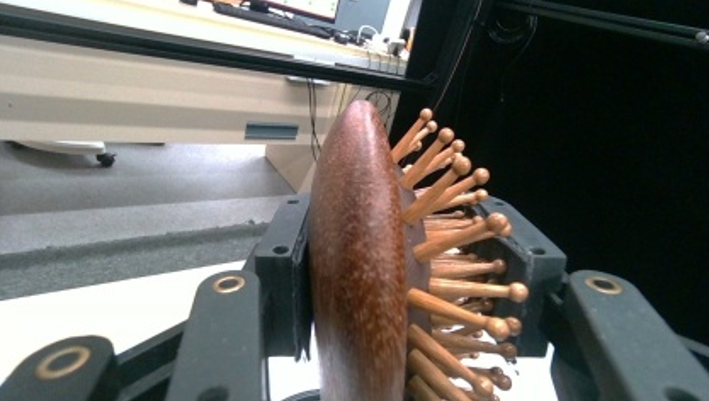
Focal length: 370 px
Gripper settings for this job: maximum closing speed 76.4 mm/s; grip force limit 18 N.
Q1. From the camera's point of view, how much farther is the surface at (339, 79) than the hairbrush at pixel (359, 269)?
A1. Just about 102.0cm.

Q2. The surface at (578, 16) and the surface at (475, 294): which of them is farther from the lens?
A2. The surface at (578, 16).

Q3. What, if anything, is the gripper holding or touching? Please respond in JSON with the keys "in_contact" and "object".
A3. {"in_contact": true, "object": "wooden hairbrush"}

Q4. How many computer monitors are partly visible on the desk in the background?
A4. One computer monitor is partly visible.

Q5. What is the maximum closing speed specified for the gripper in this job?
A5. The maximum closing speed specified is 76.4 mm/s.

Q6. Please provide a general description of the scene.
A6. The view is taken from just behind a dark robotic gripper positioned above a white surface, with a brown wooden object in the foreground. In the background, there is a light-coloured desk with computer equipment on it and a grey floor beneath. A black area fills the right side of the view.

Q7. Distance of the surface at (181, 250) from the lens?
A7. Depth: 128.0cm.

